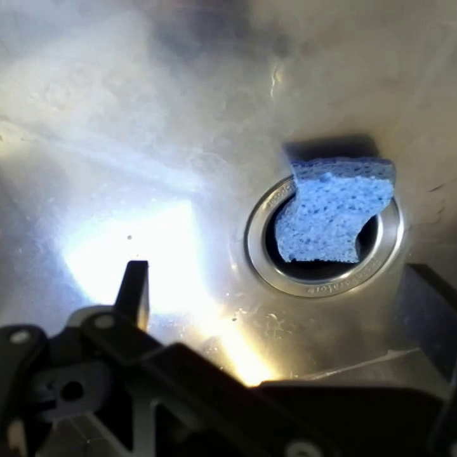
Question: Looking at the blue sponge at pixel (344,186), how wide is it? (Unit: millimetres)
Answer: Approximately 69 mm.

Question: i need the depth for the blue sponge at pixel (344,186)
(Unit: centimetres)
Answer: Looks like 30.8 cm.

